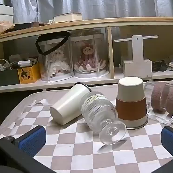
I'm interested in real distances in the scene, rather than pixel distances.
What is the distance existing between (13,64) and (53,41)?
10.65 inches

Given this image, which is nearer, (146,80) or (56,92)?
(56,92)

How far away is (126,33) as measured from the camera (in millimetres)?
979

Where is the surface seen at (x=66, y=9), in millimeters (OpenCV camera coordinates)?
(-129, -471, 1001)

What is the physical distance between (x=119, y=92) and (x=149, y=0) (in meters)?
0.853

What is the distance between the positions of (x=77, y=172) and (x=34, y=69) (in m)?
0.720

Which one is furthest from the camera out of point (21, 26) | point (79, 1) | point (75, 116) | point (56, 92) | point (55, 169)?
point (79, 1)

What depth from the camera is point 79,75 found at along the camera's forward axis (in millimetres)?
898

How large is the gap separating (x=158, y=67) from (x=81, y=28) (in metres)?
0.446

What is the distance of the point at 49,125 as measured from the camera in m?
0.434

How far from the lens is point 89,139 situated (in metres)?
0.365

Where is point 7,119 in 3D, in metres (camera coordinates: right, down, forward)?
(-0.308, 0.127, 0.618)

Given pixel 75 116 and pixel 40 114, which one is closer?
pixel 75 116

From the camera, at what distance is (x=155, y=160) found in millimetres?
279

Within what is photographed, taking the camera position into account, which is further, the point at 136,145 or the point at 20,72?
the point at 20,72

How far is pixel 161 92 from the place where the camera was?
0.400 meters

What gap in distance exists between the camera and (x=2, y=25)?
78.2 cm

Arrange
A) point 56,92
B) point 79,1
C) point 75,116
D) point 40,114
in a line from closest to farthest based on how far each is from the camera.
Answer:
1. point 75,116
2. point 40,114
3. point 56,92
4. point 79,1

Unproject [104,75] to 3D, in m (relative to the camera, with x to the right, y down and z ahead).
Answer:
(0.091, -0.058, 0.869)

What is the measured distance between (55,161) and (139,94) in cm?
22.7

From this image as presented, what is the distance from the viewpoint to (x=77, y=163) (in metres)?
0.302

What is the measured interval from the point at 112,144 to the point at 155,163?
0.099 metres

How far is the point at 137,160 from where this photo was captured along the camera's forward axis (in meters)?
0.289
